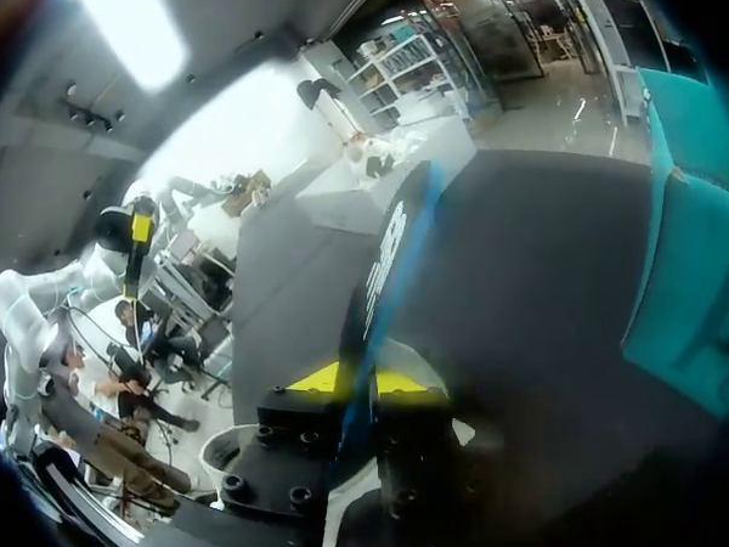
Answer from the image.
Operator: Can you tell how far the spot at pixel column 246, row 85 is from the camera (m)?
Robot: 3.31 m, roughly.
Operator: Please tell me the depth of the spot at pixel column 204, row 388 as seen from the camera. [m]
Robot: Roughly 2.01 m.
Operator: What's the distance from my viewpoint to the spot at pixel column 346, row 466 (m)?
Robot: Looks like 0.10 m.
